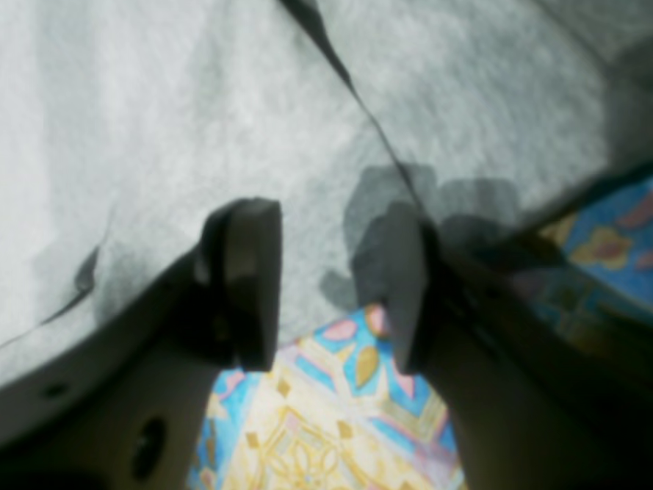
**Estimate how far point [230, 56] lies from point [559, 183] in the physical scene. Use mm.**
Close to 160 millimetres.

**Looking at this photo, what's the depth of point [398, 162] in mm?**
Somewhere near 158 millimetres.

**What's the depth to point [355, 175] in mm?**
It's roughly 166 millimetres from the lens.

**which of point [559, 183] and point [230, 56] does the camera see from farther away**
Point [230, 56] lies farther out.

**what is distance between point [398, 162] and point [632, 307]
Use mm.**
I'd say 90 millimetres.

